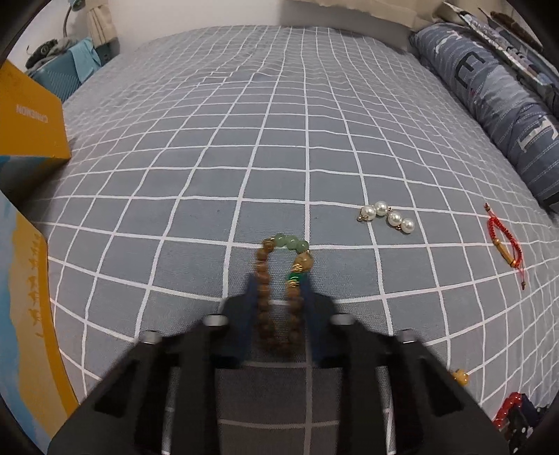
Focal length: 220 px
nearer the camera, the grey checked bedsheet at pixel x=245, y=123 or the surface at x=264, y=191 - the surface at x=264, y=191
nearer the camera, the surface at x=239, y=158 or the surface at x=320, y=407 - the surface at x=320, y=407
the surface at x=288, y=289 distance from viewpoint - 0.118 metres
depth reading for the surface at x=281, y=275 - 0.125 metres
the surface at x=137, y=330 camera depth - 0.098 metres
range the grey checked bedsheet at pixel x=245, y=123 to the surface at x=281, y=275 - 0.186 metres
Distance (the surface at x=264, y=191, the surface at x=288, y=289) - 0.080 metres
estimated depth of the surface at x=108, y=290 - 0.109 metres
